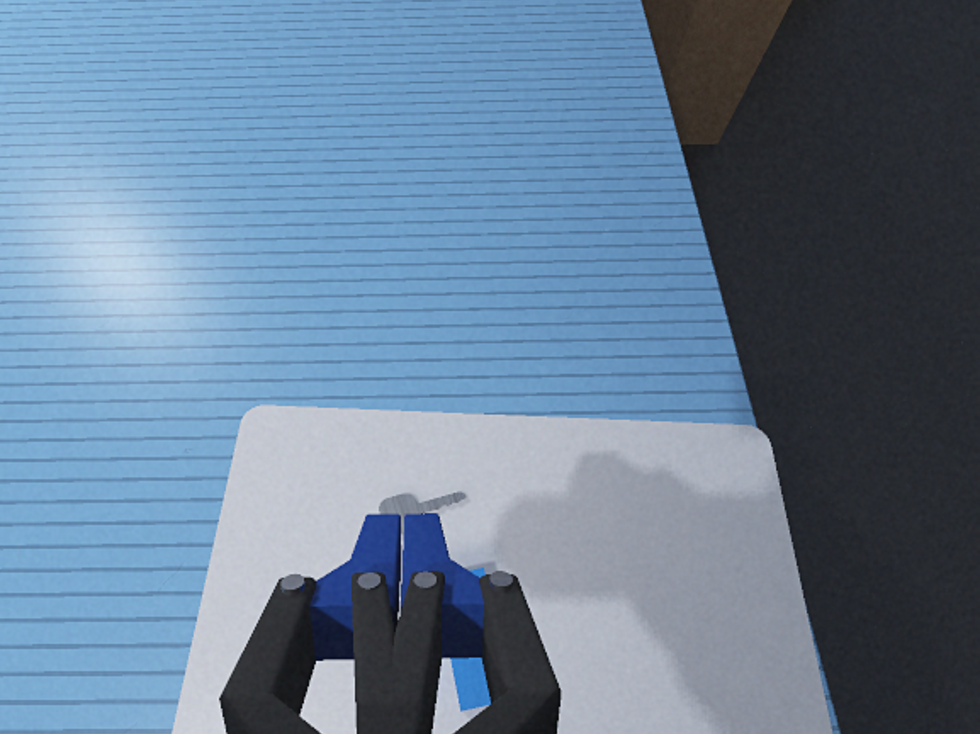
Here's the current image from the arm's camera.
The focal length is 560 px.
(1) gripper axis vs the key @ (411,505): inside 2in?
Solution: no
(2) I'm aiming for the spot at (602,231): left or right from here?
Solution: right
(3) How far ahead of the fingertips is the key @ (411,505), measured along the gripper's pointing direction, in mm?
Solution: 175mm
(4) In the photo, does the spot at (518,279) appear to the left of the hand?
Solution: no
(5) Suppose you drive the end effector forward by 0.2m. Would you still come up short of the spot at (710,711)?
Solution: no
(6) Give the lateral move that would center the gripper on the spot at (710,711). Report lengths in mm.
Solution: right: 155mm
